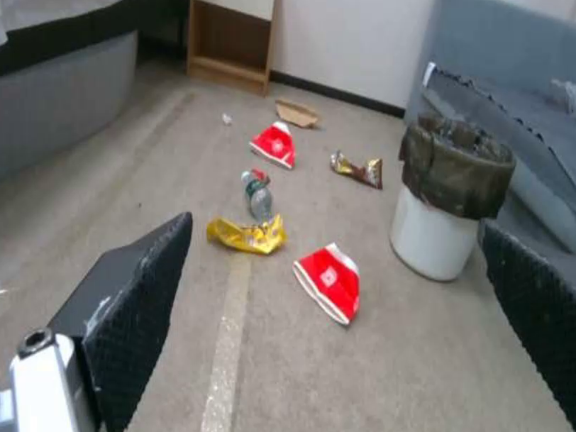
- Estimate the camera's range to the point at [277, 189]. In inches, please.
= 40.5
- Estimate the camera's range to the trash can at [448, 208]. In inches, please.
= 30.5
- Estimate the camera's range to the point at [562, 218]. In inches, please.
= 28.9
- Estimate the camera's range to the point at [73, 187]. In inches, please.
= 31.5
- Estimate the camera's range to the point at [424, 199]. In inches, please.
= 31.8
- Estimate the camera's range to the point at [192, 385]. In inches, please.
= 20.0
